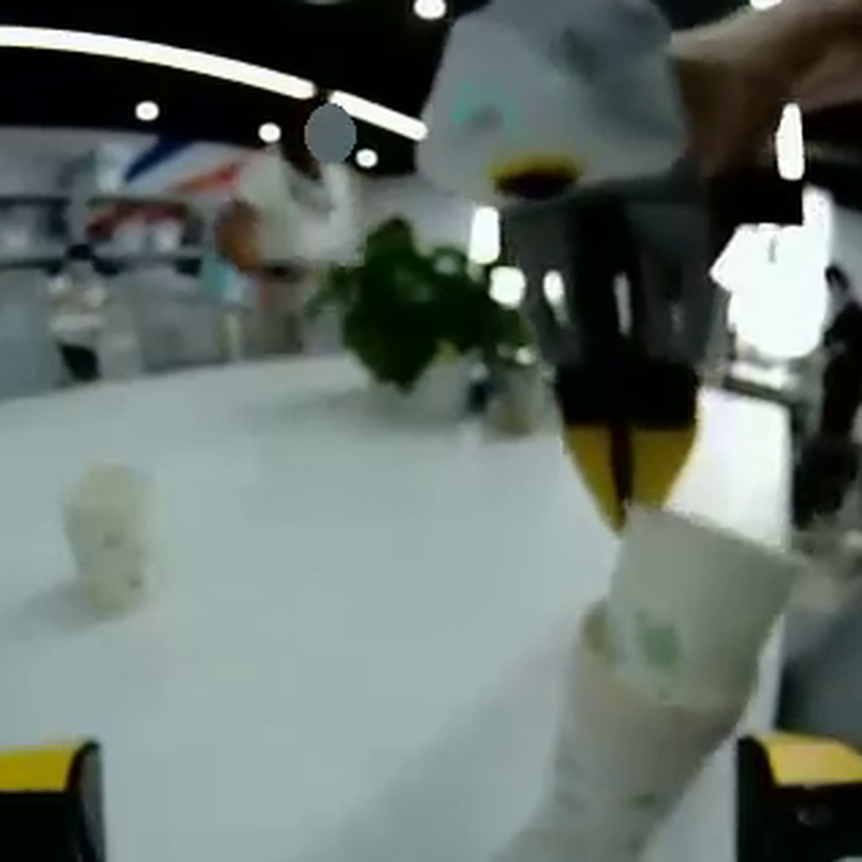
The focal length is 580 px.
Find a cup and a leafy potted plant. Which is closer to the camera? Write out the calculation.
Cup: at (107, 512), depth ≈ 32.2 cm
Leafy potted plant: at (420, 319), depth ≈ 80.9 cm
Comparison: 32.2 < 80.9
Answer: cup
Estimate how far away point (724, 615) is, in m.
0.15
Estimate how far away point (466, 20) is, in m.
0.11
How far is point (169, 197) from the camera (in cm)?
463.5
